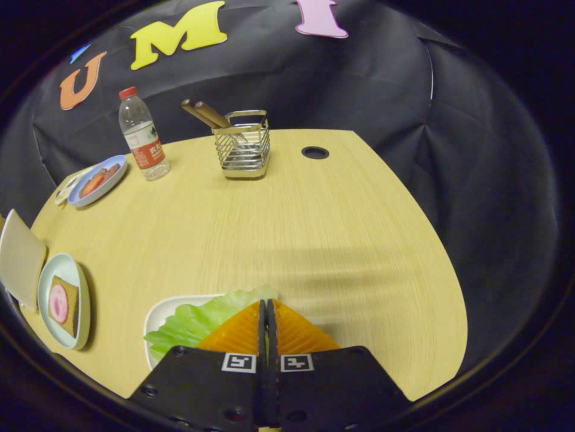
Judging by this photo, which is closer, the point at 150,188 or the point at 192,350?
the point at 192,350

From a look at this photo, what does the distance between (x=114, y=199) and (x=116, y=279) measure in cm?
24.3

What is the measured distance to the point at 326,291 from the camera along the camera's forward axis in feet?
0.569

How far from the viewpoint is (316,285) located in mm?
180

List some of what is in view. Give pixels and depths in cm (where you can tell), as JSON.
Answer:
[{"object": "toaster", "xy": [21, 260]}, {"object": "white tray", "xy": [159, 312], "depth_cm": 13.4}, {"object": "leafy greens", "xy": [194, 321]}]

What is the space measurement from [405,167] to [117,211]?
93.0 centimetres

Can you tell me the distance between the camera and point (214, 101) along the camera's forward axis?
47.4cm

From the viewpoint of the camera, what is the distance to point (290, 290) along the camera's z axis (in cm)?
17.5

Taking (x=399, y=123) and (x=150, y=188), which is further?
(x=399, y=123)

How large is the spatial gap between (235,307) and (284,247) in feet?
0.312

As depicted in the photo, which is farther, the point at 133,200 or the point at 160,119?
the point at 160,119

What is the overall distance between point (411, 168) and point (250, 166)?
26.94 inches

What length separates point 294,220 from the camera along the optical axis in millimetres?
247

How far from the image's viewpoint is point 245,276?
18.5 centimetres

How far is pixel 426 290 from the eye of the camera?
0.164 meters

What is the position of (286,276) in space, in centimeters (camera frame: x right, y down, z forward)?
(0.0, 7.0, 18.7)

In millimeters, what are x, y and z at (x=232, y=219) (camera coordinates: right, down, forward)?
(-72, 5, 247)

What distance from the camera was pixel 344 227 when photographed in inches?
9.40
